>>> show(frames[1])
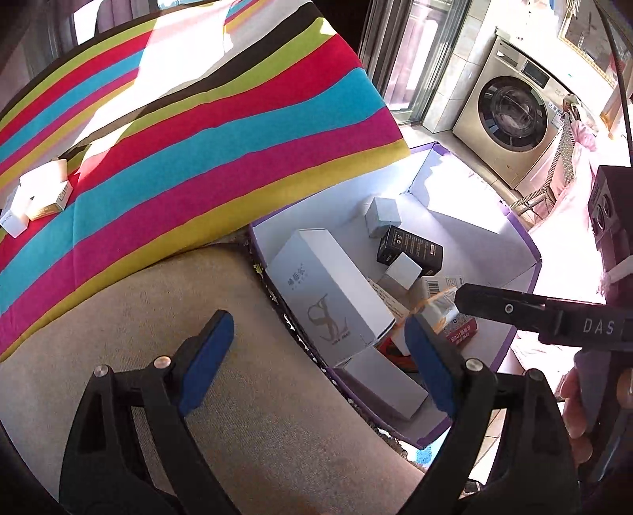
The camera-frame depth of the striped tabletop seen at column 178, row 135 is 20 centimetres.
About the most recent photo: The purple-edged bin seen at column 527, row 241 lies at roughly 25 centimetres from the camera.
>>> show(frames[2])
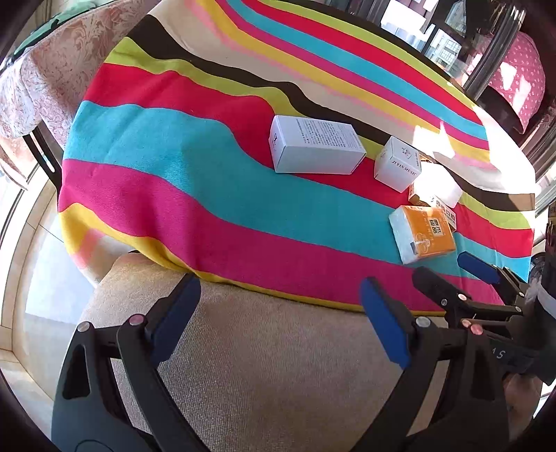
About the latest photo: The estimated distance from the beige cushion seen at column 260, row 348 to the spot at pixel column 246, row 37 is 41 centimetres.
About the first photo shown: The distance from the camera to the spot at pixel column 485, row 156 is 127 centimetres.
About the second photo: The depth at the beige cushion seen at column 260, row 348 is 11 centimetres.
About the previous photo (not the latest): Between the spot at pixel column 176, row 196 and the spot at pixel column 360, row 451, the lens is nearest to the spot at pixel column 360, row 451.
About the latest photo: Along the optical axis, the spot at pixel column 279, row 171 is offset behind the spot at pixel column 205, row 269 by 5 centimetres.
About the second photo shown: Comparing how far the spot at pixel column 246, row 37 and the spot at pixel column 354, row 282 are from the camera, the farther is the spot at pixel column 246, row 37.
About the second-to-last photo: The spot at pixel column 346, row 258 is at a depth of 17 centimetres.
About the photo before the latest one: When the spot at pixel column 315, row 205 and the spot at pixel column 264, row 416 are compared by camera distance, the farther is the spot at pixel column 315, row 205.
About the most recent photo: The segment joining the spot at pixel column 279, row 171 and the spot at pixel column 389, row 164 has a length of 12 centimetres.
